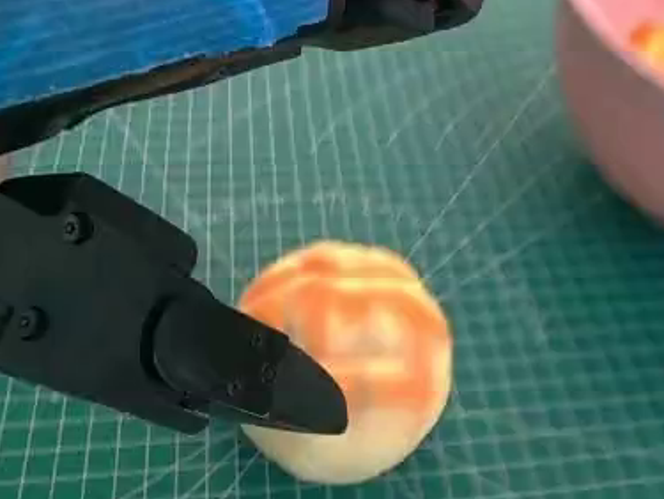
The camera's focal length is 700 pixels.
**Give the depth of pixel (634,255) relative to the camera. Use mm. Leave out the unit.**
295

**What's the distance to pixel (404,427) from the camera position in mm? Leave out the unit.**
179

**For this image, is pixel (355,181) less than 700 millimeters away from the camera?**
Yes.

